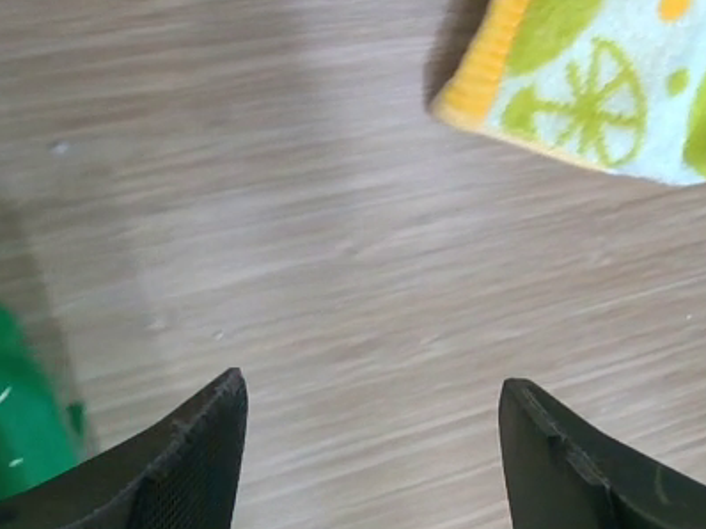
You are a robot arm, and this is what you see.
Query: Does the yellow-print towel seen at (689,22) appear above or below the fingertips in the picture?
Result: above
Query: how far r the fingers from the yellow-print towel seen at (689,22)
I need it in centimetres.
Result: 16.7 cm
